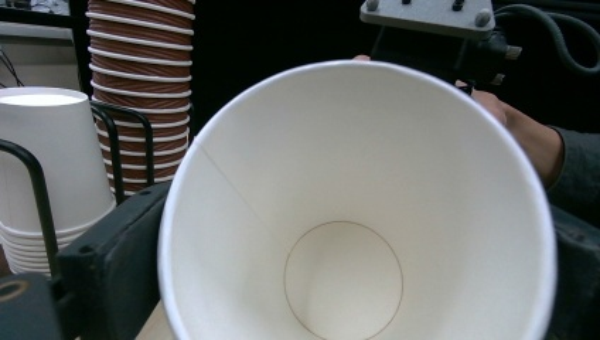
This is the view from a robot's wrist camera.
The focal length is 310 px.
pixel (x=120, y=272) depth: 5.8cm
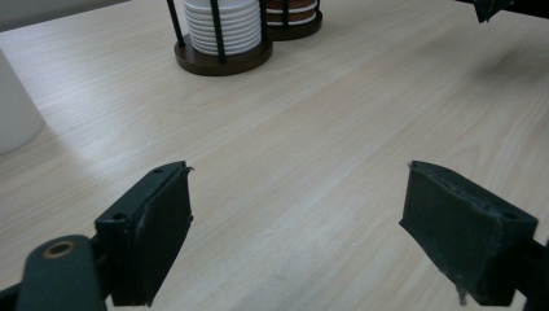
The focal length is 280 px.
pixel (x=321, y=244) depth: 14.9cm
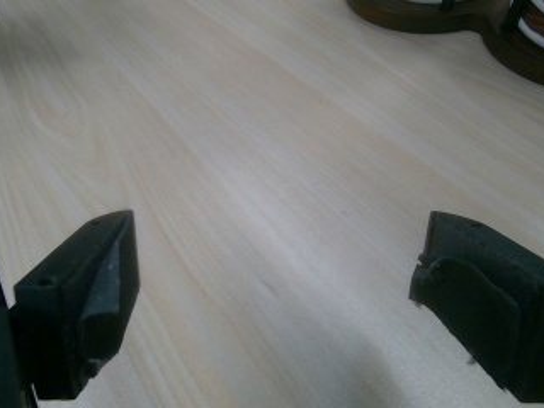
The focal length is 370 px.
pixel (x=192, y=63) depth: 24.2cm
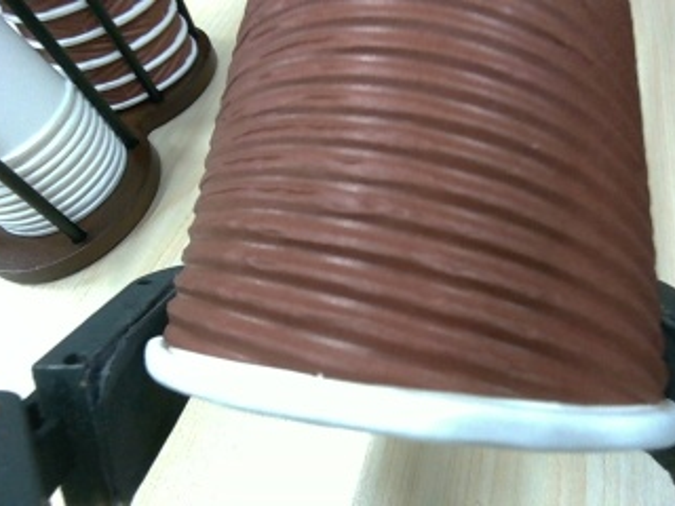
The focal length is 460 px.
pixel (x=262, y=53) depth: 6.7cm
